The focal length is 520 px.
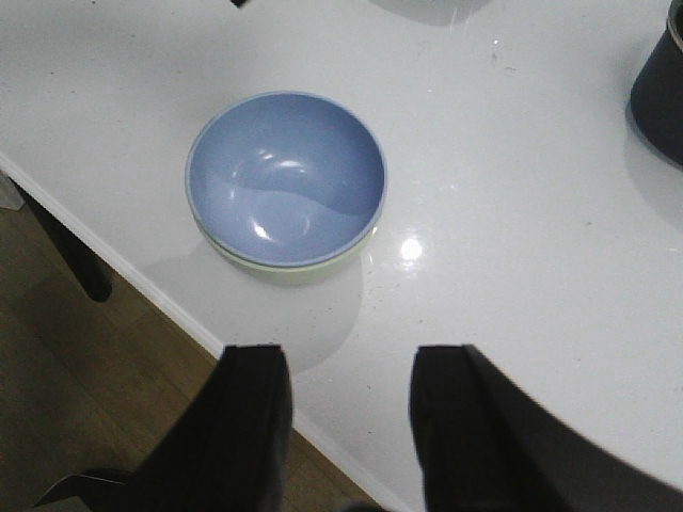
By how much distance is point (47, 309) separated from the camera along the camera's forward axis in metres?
1.19

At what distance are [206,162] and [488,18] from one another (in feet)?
1.24

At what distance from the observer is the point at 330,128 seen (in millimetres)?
385

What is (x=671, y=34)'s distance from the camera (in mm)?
428

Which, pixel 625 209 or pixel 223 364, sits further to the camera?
pixel 625 209

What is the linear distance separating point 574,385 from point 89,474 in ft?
2.97

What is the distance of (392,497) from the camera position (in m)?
0.31

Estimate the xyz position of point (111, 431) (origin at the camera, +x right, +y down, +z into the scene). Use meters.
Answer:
(-0.451, 0.374, 1.055)

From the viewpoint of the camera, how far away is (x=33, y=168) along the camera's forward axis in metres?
0.44

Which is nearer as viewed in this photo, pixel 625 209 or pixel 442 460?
pixel 442 460

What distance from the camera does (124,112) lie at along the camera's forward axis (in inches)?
18.76

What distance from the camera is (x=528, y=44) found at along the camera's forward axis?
0.56 meters

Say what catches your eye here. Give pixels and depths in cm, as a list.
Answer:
- blue bowl [286,176]: 41.1 cm

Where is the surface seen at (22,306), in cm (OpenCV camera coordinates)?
(-71.0, 14.2, 119.6)

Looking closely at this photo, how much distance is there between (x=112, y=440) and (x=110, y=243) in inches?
31.47

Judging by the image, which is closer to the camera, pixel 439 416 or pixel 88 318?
pixel 439 416

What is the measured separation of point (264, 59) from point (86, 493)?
0.76 meters

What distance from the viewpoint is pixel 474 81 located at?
51.9 cm
